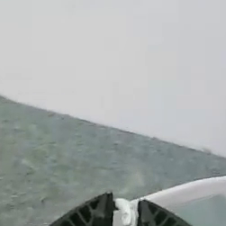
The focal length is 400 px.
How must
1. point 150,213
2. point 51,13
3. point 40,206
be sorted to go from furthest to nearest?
point 51,13 > point 40,206 > point 150,213

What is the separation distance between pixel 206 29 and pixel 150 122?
138 mm

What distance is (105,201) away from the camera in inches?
5.22

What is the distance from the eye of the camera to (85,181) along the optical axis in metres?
0.417

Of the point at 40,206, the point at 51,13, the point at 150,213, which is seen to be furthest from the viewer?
the point at 51,13

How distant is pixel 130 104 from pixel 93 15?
11.5 centimetres

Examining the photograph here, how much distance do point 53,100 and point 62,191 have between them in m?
0.169

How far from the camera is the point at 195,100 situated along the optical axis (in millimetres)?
467

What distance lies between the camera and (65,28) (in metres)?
0.494

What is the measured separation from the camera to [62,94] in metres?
0.534

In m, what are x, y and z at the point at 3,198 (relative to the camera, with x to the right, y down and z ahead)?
(-0.101, 0.080, 0.389)

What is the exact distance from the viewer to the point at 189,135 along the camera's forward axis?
0.490 metres

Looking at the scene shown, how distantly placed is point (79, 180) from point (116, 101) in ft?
0.426

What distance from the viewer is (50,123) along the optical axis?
0.511 meters

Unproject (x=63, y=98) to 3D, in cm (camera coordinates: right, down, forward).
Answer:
(-6.3, -1.8, 53.5)

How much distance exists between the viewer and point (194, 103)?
0.470 m

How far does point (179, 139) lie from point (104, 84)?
0.379 ft

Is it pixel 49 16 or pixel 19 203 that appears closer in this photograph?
pixel 19 203

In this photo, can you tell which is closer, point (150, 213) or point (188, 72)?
point (150, 213)

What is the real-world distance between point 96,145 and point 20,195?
0.377 ft

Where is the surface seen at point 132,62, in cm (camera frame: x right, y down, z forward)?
(2.3, -5.9, 47.9)

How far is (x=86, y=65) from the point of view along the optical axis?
0.505 metres
